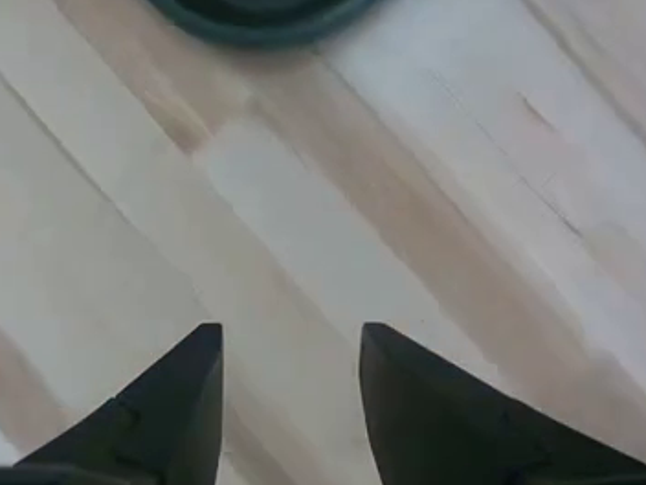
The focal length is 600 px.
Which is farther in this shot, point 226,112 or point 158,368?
point 226,112

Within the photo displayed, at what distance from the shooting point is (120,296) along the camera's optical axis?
294mm

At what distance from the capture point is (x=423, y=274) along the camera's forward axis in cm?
28.9

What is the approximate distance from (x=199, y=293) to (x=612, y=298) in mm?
190

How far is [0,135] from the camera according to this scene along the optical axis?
28.6cm

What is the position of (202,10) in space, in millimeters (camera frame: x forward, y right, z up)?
(261, -54, 103)

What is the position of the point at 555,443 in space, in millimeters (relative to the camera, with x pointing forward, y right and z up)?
(68, 24, -22)

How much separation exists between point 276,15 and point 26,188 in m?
0.152

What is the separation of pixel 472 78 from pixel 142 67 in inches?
6.07

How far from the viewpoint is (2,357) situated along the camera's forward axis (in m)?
0.299

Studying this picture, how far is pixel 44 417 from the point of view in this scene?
302 millimetres

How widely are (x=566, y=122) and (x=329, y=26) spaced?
11.3 centimetres

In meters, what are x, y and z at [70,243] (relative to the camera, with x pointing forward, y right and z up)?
(0.291, -0.129, -0.001)

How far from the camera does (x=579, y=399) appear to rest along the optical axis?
29.4 centimetres

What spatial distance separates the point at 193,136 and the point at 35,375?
15.2 centimetres

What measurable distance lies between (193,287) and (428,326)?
0.376ft

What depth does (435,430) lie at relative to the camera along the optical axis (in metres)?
0.077

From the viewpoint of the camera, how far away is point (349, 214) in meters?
0.287

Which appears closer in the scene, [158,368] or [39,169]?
[158,368]

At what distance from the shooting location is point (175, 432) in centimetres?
6.4
